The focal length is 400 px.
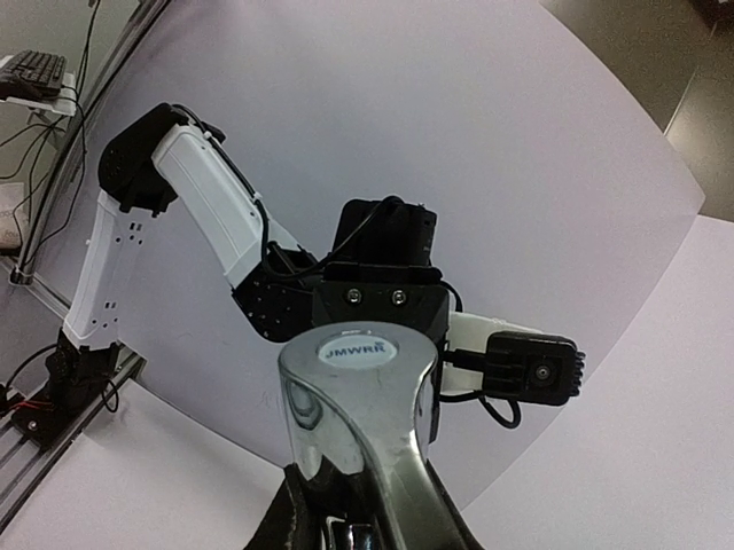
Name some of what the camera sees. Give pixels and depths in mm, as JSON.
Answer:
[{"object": "faucet handle", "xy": [360, 426], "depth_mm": 60}]

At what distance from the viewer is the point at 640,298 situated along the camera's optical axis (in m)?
0.67

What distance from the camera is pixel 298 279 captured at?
29.5cm

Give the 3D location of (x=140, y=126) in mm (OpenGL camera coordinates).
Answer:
(-218, 149, -335)

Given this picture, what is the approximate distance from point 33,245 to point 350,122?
2.034 ft

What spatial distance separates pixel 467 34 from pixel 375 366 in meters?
0.64

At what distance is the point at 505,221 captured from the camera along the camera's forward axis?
0.62m

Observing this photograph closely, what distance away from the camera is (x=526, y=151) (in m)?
0.59

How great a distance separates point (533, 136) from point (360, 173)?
29.5 centimetres

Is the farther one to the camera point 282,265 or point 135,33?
point 135,33

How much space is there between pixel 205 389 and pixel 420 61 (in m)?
0.67

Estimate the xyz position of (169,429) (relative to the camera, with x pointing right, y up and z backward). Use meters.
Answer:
(-0.326, -0.264, -0.592)

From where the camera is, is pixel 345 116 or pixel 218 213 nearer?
pixel 218 213

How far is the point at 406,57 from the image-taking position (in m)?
0.55

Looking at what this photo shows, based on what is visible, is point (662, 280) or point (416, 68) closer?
point (416, 68)

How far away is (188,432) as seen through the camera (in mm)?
617

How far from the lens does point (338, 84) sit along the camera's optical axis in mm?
552

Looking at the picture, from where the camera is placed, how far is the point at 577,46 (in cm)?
54.2
